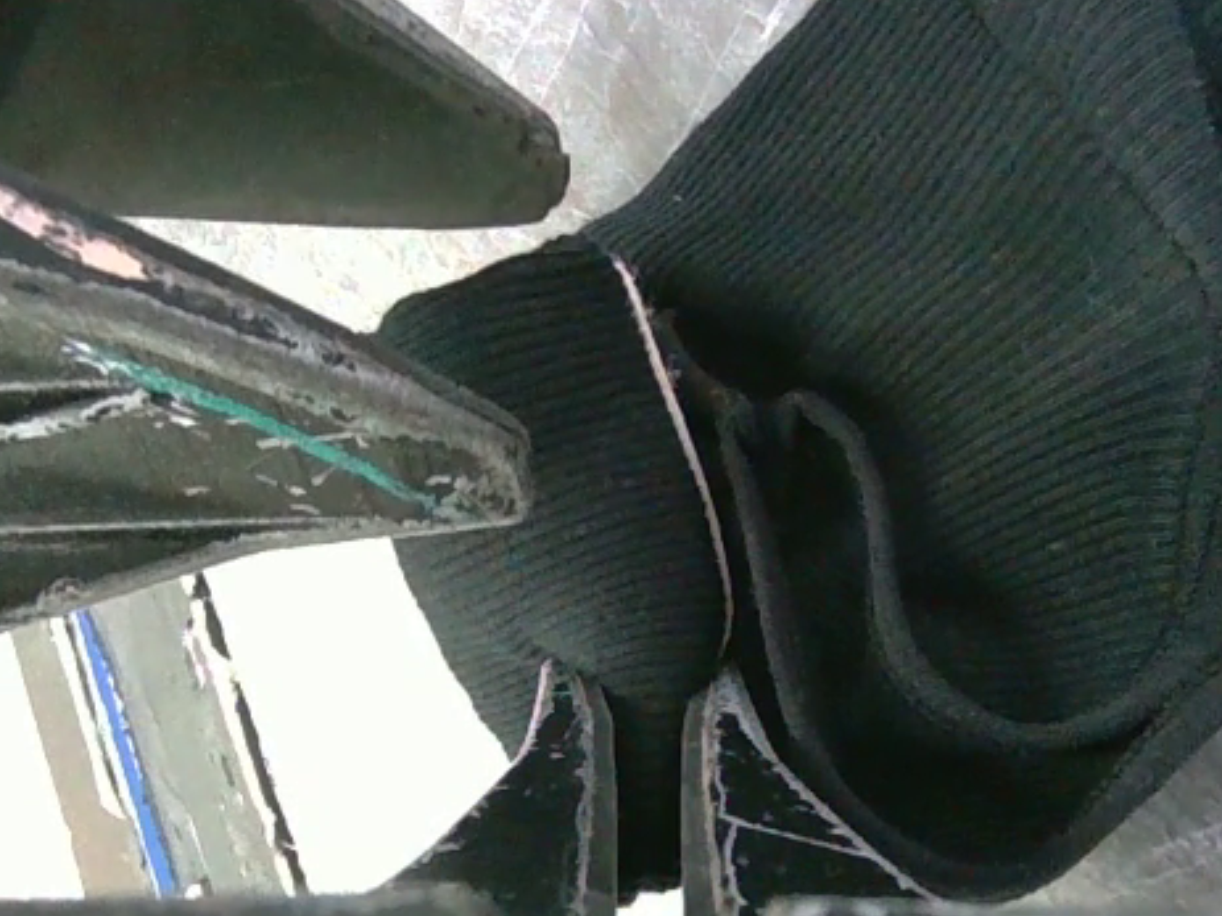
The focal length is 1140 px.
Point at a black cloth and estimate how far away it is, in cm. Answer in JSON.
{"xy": [1062, 537], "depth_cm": 11.9}
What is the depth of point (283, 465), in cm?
10.5
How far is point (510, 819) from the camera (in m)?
0.09
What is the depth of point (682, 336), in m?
0.15
